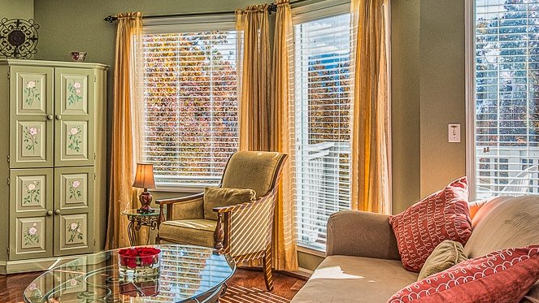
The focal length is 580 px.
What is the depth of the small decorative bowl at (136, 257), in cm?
283.8
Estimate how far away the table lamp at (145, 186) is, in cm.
468.4
